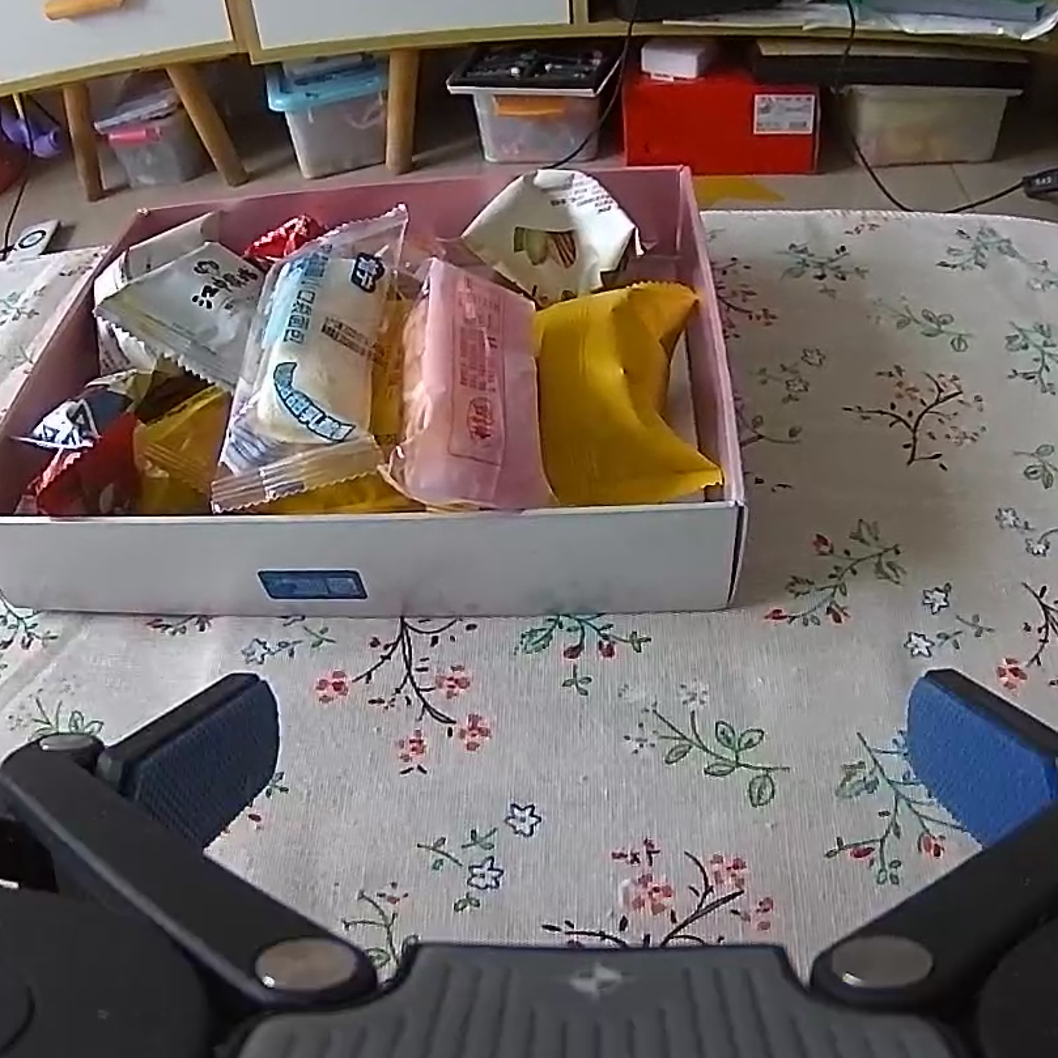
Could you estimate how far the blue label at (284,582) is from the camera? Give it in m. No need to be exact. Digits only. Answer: 0.27
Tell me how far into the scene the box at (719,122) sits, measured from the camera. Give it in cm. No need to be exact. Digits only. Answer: 105
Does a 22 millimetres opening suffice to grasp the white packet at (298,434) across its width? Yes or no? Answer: No.
